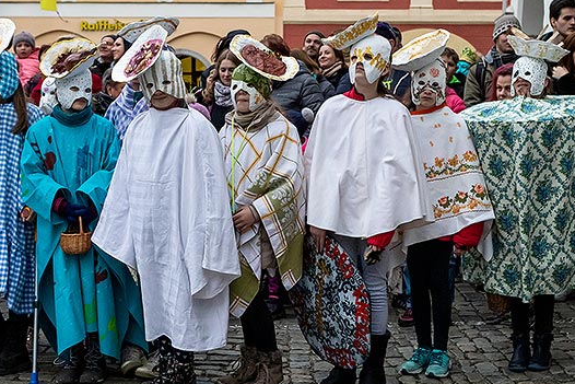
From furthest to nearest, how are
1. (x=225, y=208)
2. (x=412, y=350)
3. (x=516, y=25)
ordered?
(x=516, y=25) → (x=412, y=350) → (x=225, y=208)

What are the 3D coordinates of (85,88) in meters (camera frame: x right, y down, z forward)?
(-1.15, -0.59, 6.00)

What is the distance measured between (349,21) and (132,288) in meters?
22.2

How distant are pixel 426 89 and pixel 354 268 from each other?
1116mm

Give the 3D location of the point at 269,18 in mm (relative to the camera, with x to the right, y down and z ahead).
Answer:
(-475, -4560, 27306)

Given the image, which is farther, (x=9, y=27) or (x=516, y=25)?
(x=516, y=25)

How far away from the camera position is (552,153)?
5903mm

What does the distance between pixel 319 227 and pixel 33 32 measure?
22.9 metres

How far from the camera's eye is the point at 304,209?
5742mm

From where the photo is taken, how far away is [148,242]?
5.55 meters

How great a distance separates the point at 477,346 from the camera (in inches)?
274

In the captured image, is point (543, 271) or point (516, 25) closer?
point (543, 271)

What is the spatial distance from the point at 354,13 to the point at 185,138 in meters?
22.5

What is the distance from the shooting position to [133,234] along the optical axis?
220 inches

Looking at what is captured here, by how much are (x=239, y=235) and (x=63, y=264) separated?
1.09 metres

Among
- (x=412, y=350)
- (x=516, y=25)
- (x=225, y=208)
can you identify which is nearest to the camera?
(x=225, y=208)

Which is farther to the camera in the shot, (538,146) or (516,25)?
(516,25)

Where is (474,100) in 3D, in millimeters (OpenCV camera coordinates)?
(1604, -784, 8870)

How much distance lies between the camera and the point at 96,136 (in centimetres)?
609

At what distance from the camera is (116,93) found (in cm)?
818

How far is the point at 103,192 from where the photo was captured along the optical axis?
5.91 m

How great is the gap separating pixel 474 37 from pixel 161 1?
27.4 ft

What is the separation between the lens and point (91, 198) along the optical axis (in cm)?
593
